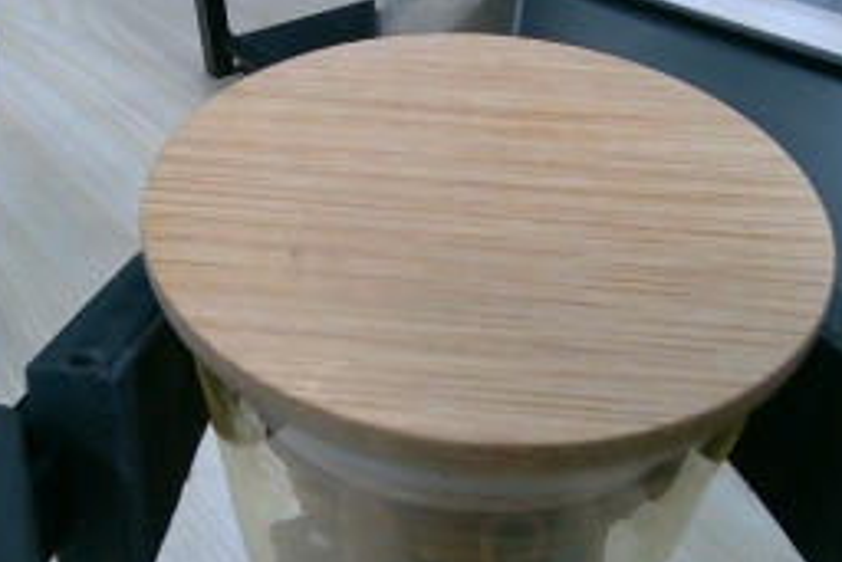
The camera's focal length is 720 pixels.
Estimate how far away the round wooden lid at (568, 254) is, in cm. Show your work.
Physical size ≈ 6.2 cm
Edge pixels: (146, 254), (830, 254)
Apparent size = 830 - 146 = 684 px
Depth = focal length * physical size / apparent size = 720 * 6.2 / 684 = 6.5 cm
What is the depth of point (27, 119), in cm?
27.7
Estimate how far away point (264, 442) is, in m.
0.06
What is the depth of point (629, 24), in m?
0.34
